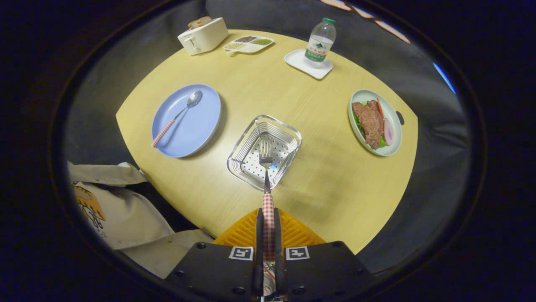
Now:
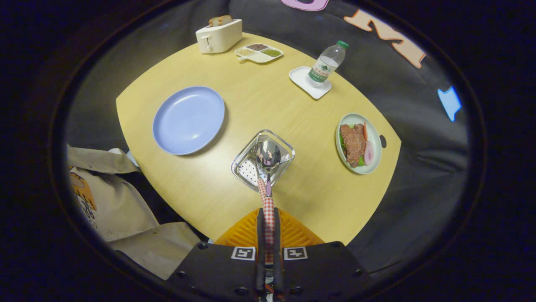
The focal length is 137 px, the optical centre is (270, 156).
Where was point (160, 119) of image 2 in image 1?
[158, 125]
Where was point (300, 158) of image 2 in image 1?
[312, 145]
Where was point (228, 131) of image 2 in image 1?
[229, 125]
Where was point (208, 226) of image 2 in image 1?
[220, 229]
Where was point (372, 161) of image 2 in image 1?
[394, 140]
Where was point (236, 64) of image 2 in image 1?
[227, 58]
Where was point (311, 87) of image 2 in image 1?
[311, 68]
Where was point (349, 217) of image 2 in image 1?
[376, 206]
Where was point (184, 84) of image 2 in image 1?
[178, 86]
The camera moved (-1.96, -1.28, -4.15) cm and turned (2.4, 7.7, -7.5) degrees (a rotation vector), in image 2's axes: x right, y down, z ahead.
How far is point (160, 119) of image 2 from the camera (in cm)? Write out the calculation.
Match in image 1: (158, 125)
Lens distortion: too large to triangulate
Depth by eye ≈ 28.0 cm
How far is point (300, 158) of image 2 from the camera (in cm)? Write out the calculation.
Match in image 1: (312, 145)
Lens distortion: small
Corrected for the turn = (312, 145) rotated by (-2.4, -7.7, 7.5) degrees = (293, 155)
Parallax in x = 293 - 300 = -7 px, too small to triangulate
Depth by eye ≈ 33.9 cm
